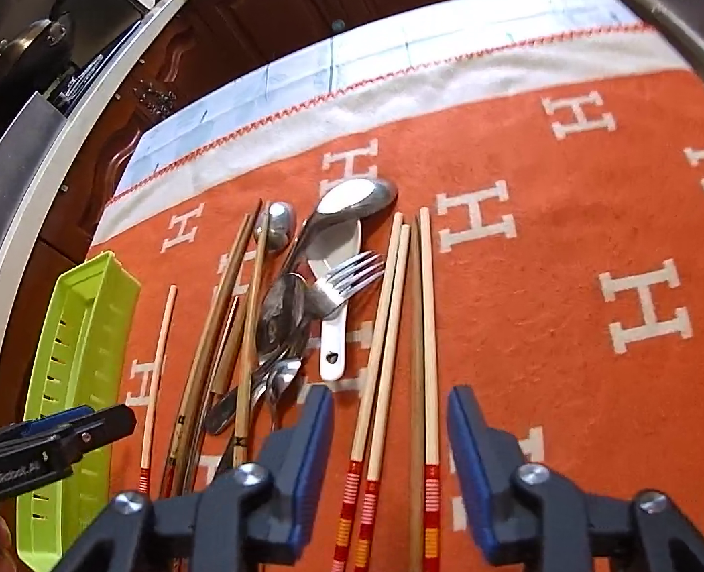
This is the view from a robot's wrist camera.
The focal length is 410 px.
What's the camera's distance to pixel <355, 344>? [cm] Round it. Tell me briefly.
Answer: That's 23 cm.
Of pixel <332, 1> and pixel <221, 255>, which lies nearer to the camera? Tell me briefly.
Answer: Pixel <221, 255>, it seems.
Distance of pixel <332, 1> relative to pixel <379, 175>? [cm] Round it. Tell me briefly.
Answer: They're about 92 cm apart.
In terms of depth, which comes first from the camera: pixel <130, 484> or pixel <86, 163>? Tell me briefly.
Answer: Pixel <130, 484> is closer.
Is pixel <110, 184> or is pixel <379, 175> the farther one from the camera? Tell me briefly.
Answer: Probably pixel <110, 184>.
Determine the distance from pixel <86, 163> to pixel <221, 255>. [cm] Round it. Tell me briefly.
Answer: Around 45 cm, point to point.
